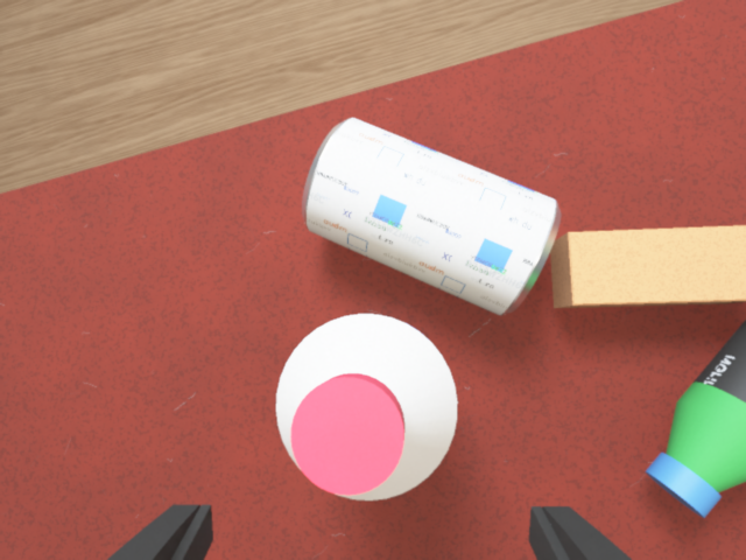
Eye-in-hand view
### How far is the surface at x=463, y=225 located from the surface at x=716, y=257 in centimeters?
13.4

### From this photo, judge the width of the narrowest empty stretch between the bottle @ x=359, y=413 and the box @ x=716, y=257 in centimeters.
7.4

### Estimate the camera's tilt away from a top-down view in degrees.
8

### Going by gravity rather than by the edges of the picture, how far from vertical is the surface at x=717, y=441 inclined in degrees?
53

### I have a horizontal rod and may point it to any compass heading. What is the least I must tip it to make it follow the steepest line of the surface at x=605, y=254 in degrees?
0

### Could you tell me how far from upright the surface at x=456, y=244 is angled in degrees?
65

